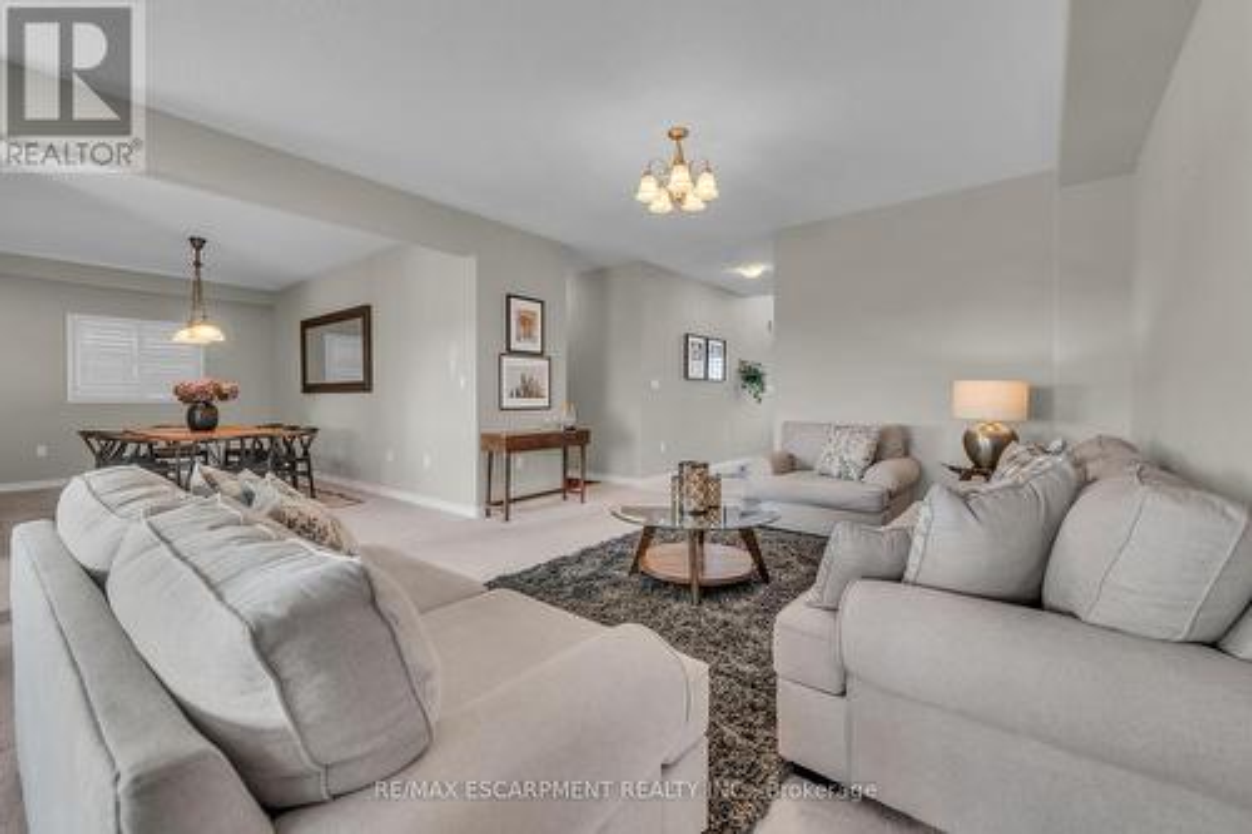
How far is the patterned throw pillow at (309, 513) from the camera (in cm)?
140.5
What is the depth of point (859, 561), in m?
1.460
